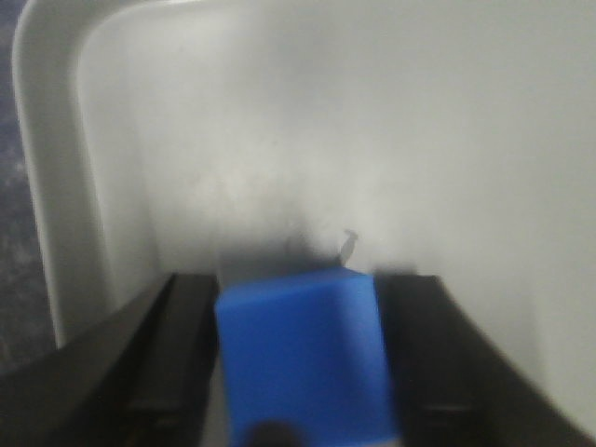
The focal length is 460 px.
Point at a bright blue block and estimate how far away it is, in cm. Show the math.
Location: (301, 337)
Endpoints: (225, 372), (383, 352)
Span in the image = √((383 − 225)² + (372 − 352)²) = 159 px
Actual span ≈ 3.3 cm
Depth = focal length × actual span / span in the image = 460 × 3.3 / 159 = 9.5 cm
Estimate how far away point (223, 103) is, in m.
0.132
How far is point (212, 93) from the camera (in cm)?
13.2
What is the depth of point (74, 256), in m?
0.122
